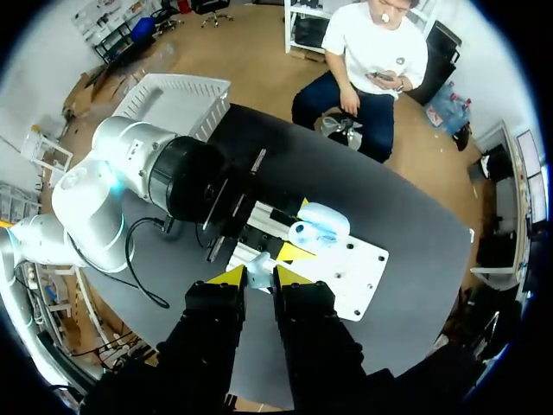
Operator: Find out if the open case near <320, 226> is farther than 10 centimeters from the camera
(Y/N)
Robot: Y.
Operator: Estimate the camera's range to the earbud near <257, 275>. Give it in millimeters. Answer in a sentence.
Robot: The earbud near <257, 275> lies at roughly 97 millimeters from the camera.
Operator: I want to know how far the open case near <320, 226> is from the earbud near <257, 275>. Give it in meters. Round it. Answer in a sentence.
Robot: The 3D distance between the open case near <320, 226> and the earbud near <257, 275> comes to 0.08 meters.
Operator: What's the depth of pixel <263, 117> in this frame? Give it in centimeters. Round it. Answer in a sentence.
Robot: Seen from the camera, pixel <263, 117> lies at a depth of 40 centimeters.
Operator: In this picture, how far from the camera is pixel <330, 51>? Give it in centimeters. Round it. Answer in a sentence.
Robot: The range from the camera to pixel <330, 51> is 65 centimeters.
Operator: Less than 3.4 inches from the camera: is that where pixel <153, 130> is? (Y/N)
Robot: N.
